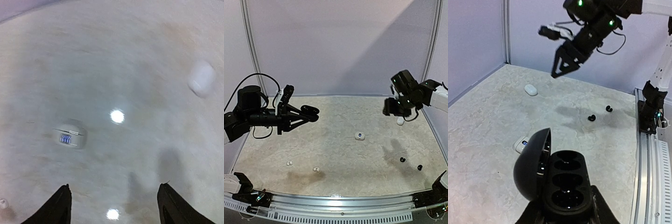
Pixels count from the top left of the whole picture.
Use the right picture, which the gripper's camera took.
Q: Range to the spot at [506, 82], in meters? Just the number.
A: 0.727
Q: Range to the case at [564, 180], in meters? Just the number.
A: 0.089
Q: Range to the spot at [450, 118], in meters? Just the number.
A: 0.521
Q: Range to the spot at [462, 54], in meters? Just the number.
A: 0.597
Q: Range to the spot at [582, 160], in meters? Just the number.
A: 0.102
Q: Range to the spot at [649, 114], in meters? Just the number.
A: 0.569
